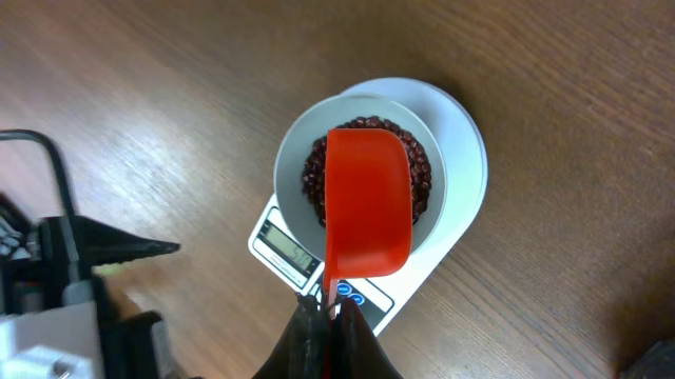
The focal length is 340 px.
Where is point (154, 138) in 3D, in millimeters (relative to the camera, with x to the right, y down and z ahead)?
(-209, -58, 394)

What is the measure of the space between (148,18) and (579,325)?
20.29 inches

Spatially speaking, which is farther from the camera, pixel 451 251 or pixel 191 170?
pixel 191 170

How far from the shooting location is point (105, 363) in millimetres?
130

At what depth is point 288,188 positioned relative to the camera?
258 millimetres

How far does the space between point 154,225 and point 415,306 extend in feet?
1.018

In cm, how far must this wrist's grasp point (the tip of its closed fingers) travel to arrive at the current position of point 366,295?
21.8

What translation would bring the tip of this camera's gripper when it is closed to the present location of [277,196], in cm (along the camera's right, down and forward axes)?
(-4.1, -2.9, 15.4)

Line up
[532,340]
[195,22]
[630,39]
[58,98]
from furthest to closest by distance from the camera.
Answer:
1. [58,98]
2. [195,22]
3. [532,340]
4. [630,39]

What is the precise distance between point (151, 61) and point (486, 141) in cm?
36.5

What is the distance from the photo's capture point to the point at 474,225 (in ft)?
0.939

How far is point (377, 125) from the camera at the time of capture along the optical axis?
0.254 metres

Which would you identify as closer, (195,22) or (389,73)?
(389,73)

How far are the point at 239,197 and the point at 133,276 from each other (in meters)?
0.194

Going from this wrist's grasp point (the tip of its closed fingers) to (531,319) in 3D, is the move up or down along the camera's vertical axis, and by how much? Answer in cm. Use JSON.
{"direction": "down", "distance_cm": 7.2}

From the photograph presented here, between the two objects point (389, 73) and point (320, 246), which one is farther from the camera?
point (389, 73)

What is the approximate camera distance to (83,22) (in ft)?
1.363

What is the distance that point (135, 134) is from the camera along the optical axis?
0.404 meters

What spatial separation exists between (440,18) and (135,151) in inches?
14.21

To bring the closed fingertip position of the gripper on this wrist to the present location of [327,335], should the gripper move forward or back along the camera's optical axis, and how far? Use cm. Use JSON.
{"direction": "back", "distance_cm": 1.9}

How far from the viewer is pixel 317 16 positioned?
316 millimetres

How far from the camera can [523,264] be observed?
276 millimetres

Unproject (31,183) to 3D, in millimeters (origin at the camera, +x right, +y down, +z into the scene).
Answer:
(-426, -7, 476)

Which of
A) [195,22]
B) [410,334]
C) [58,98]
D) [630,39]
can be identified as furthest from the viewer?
[58,98]

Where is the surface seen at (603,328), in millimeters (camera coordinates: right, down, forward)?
(207, 108, 261)

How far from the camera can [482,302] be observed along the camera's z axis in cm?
28.9

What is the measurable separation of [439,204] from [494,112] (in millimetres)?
111
